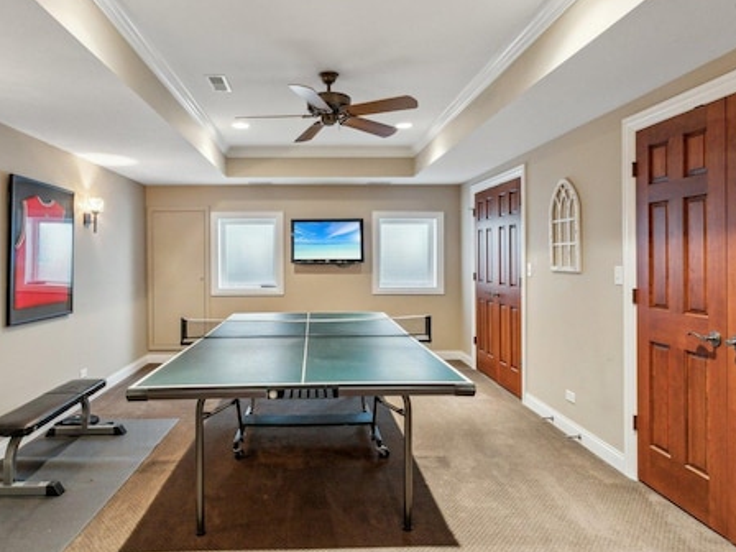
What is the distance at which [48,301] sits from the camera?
3654 millimetres

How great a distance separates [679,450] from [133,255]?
5.67 m

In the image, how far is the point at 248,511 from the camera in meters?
2.62

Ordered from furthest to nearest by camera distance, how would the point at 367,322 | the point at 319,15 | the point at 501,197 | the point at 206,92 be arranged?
the point at 501,197, the point at 367,322, the point at 206,92, the point at 319,15

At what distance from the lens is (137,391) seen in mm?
2050

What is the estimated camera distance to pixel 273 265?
6240 mm

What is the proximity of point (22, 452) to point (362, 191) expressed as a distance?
4642mm

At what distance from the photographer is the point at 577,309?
3.79 meters

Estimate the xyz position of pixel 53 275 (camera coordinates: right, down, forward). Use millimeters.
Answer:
(-2708, -8, 3721)

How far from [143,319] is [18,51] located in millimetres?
4517

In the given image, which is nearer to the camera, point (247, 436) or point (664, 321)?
point (664, 321)

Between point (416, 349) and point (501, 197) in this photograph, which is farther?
point (501, 197)

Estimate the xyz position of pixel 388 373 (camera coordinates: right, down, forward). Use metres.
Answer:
(0.09, 0.50, 2.42)

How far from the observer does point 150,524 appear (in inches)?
96.9

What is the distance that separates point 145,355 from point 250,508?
13.2 feet

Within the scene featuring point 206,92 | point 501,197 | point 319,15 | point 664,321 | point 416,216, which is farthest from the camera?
point 416,216

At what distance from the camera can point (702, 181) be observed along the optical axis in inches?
101

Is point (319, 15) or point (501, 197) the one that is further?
point (501, 197)

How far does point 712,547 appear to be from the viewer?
248 cm

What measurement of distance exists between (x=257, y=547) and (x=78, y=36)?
256cm

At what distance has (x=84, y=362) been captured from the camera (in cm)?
435

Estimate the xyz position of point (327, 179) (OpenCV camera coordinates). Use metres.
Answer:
(-0.53, -1.23, 5.77)

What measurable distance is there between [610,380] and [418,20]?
106 inches
